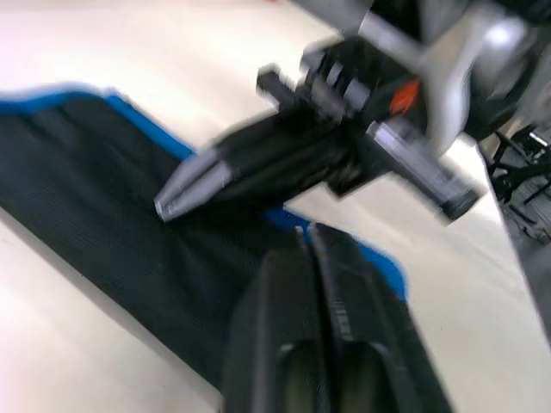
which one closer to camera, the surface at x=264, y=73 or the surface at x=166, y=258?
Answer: surface at x=166, y=258
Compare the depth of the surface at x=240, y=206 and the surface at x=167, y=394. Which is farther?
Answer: surface at x=240, y=206
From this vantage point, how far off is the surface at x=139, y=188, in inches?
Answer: 4.9
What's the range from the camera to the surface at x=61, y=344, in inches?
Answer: 3.5
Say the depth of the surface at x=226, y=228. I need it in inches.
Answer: 5.0
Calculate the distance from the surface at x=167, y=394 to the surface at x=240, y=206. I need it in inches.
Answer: 2.5
